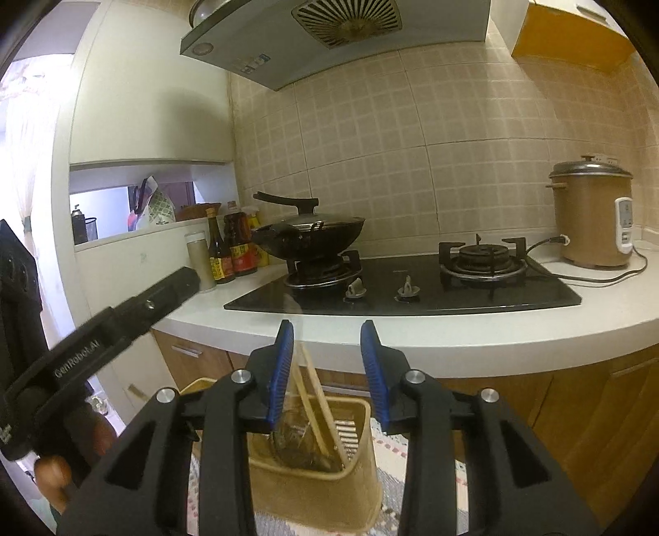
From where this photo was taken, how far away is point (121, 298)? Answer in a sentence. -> Point (121, 298) is at a depth of 576 mm.
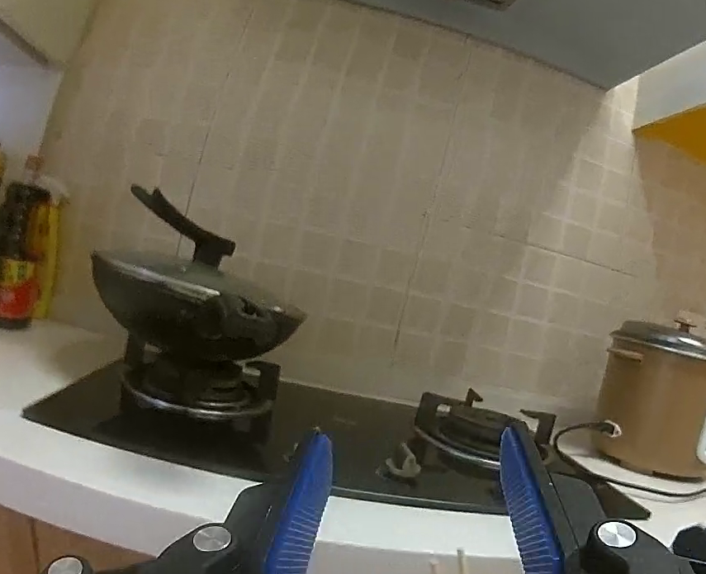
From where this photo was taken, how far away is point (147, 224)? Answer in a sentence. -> Point (147, 224) is at a depth of 924 mm.
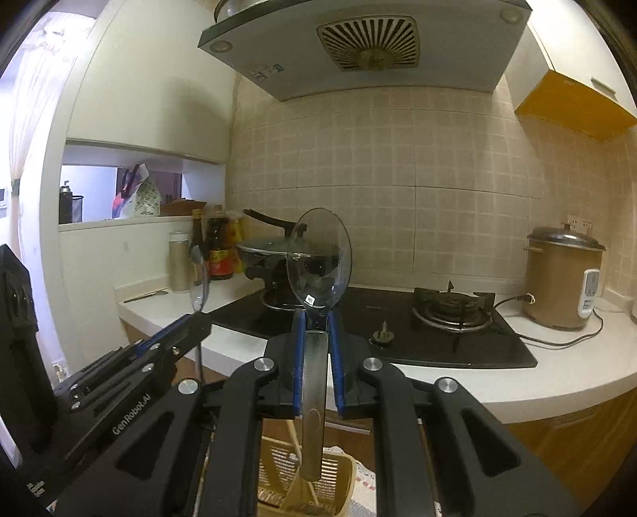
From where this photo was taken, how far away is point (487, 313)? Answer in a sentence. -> Point (487, 313) is at a depth of 492 mm.
